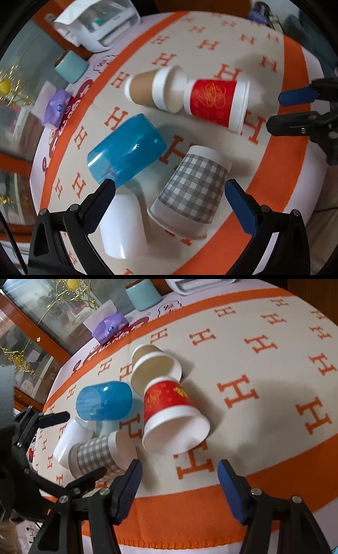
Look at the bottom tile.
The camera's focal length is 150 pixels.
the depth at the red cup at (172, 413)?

133 mm

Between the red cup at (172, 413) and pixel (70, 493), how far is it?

128 mm

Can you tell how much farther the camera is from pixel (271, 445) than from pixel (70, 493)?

30 mm

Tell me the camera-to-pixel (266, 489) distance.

120 mm

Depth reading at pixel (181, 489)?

162 mm

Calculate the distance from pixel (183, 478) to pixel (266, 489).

97 mm

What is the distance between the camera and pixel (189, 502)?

150 mm

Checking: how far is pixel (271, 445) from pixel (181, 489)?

117 mm

